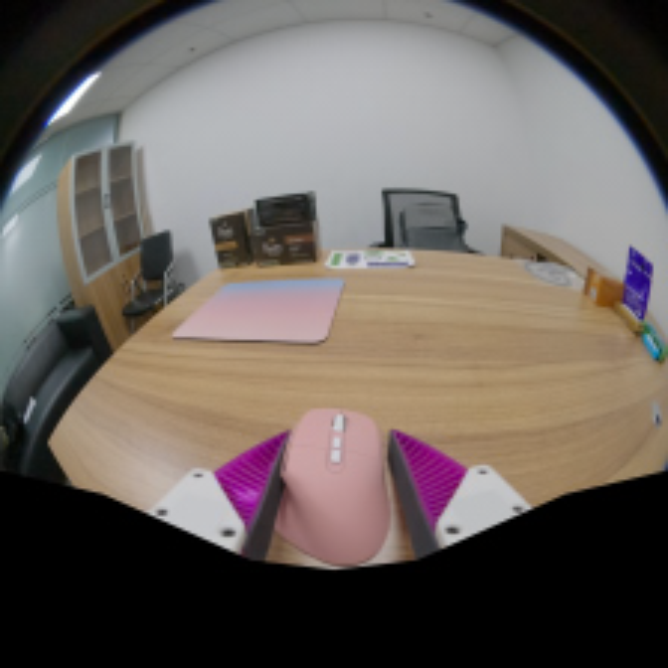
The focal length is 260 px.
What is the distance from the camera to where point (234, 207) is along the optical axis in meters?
1.729

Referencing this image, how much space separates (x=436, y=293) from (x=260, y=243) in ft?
1.361

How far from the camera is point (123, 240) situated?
5.163 feet

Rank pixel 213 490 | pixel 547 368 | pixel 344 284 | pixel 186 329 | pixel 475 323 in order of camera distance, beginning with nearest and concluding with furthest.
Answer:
pixel 213 490 < pixel 547 368 < pixel 475 323 < pixel 186 329 < pixel 344 284

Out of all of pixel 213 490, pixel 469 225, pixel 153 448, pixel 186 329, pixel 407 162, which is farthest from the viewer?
pixel 469 225

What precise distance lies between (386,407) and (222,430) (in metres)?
0.155

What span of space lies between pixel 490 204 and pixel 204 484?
1.971 m

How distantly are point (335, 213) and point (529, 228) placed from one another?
1.456 meters

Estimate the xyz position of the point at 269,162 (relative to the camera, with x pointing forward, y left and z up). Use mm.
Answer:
(1513, 456, 1205)

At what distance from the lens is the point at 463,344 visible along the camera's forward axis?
29.8cm

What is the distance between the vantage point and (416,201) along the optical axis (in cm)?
121.9

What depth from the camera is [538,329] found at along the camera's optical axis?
30.6cm

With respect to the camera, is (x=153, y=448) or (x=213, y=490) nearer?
(x=213, y=490)

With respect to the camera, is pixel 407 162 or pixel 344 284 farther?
pixel 407 162

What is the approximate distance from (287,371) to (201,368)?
4.65 inches

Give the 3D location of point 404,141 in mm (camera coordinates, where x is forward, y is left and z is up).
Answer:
(1301, -450, 1240)

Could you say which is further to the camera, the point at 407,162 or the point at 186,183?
the point at 186,183

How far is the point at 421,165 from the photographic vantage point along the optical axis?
53.95 inches

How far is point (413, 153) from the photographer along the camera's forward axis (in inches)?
52.64

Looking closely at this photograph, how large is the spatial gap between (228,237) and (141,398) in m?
0.483

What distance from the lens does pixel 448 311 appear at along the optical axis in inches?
14.42

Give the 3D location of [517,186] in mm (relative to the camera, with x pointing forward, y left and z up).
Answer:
(1250, -1287, 1033)

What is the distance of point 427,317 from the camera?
35.7 centimetres
